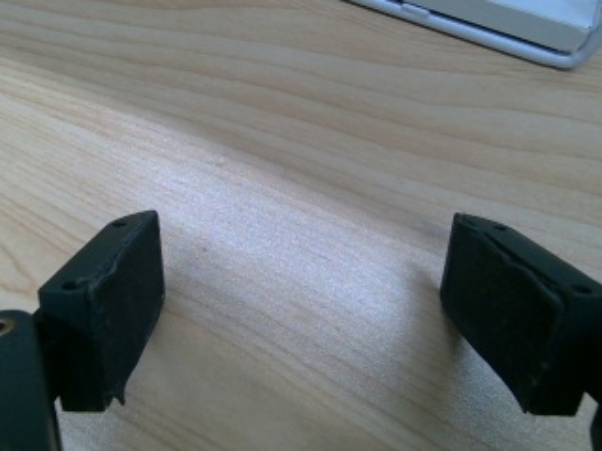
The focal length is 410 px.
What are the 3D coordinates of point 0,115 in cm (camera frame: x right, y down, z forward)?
(-9.8, -3.6, 12.5)

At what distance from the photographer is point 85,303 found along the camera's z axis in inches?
2.28

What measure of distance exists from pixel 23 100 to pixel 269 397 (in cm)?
12.3

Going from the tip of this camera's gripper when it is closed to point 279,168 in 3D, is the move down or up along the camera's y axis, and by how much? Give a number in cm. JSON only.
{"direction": "up", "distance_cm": 2.4}

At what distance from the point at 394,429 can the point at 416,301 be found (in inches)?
1.21

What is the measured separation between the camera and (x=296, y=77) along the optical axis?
0.141 meters

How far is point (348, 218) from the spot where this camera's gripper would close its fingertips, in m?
0.016

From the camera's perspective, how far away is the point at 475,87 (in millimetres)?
144

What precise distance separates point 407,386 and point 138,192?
0.087 m

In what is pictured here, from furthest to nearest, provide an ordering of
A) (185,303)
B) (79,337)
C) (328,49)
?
(328,49), (185,303), (79,337)

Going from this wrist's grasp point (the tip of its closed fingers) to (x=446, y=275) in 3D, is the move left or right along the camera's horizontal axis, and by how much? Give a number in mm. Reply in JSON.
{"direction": "right", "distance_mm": 34}

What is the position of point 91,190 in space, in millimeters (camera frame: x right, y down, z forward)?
(-61, -10, 114)

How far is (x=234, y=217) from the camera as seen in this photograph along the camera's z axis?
11.3 centimetres

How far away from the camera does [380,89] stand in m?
0.141

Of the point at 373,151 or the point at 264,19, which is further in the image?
the point at 264,19

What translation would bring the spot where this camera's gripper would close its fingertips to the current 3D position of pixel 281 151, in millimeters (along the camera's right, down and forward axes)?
(-6, -29, 13)

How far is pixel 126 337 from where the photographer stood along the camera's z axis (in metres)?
0.070

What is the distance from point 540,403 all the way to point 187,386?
0.069m

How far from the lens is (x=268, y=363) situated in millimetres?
96

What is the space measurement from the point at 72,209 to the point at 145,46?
0.070 meters

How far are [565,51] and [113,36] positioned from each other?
0.159m

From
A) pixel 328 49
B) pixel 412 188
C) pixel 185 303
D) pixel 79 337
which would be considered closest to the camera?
pixel 79 337

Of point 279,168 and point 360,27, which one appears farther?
point 360,27

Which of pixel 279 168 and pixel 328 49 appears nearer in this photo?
pixel 279 168

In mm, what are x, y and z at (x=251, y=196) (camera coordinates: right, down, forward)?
(-15, -8, 117)

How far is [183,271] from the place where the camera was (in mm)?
105

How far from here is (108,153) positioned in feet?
0.396
